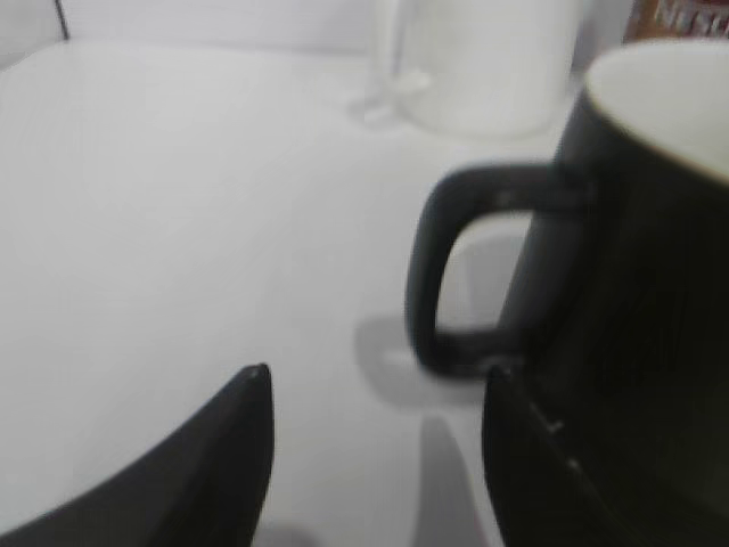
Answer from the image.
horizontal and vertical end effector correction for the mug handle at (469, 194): right 0.018m / up 0.045m
